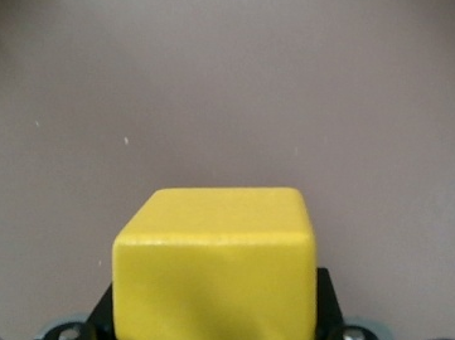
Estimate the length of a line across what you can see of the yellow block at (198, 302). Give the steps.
True span ≈ 5.0 cm
Edge pixels: (114, 302), (314, 302)
Span in pixels = 314 − 114 = 200 px
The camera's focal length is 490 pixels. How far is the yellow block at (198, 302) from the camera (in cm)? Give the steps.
Depth = focal length × true span ÷ span in pixels = 490 × 5.0 ÷ 200 = 12.2 cm
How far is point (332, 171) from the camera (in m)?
0.554
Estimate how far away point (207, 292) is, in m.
0.119
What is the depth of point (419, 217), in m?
0.557
